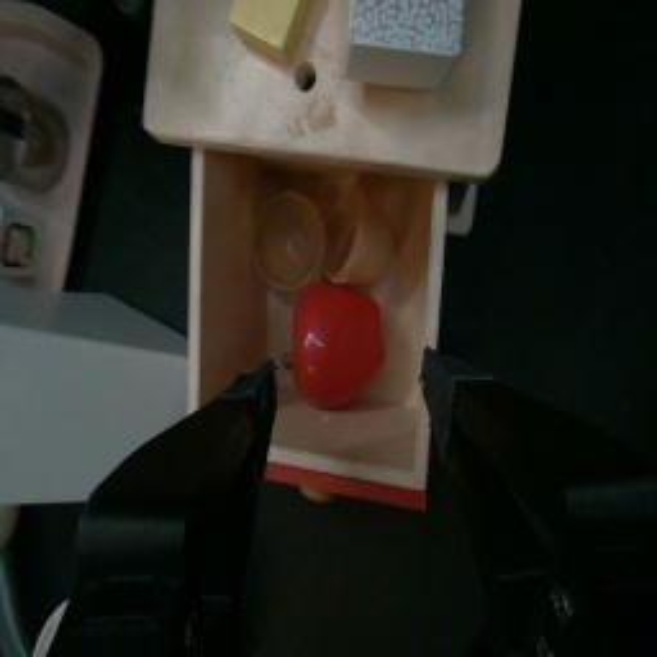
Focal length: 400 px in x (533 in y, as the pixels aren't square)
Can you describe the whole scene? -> A gripper's two dark fingers reach toward an open wooden drawer that holds a shiny red object and two hollow, tan, cup-like pieces. Above the drawer is a light wooden surface with a yellow block and a grey block with a patterned top. A grey box-like object and part of a pale tray are on the left, against a dark background.
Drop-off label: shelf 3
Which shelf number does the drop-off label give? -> The label gives shelf 3.
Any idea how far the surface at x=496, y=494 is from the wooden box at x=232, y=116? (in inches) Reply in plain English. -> Straight-line distance, the surface at x=496, y=494 to the wooden box at x=232, y=116: 5.8 inches.
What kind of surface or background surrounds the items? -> The items are set against a dark, nearly black surface.
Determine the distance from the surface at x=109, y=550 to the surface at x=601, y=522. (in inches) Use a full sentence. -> The distance of the surface at x=109, y=550 from the surface at x=601, y=522 is about 3.4 inches.
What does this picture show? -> It shows a gripper over an open wooden drawer with a shiny red object and two tan, cup-like pieces inside.
